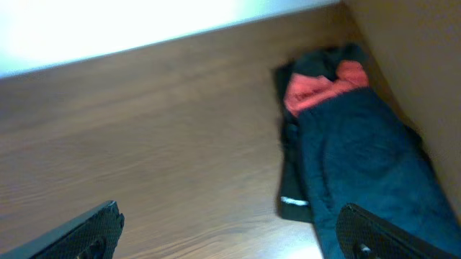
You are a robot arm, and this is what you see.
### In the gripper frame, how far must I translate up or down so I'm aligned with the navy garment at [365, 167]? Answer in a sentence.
The up/down offset of the navy garment at [365, 167] from the tool axis, in gripper coordinates, is 17.0 centimetres down.

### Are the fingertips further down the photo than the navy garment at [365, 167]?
Yes.

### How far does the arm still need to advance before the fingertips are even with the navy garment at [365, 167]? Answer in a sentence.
For the fingertips to be even with the navy garment at [365, 167], the arm must advance 28.7 centimetres.

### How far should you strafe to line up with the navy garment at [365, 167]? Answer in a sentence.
Centering the tool tip on the navy garment at [365, 167] calls for a sideways translation of 24.9 centimetres right.

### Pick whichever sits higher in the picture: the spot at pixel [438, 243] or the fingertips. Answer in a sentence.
In the picture, the fingertips appear higher than the spot at pixel [438, 243].

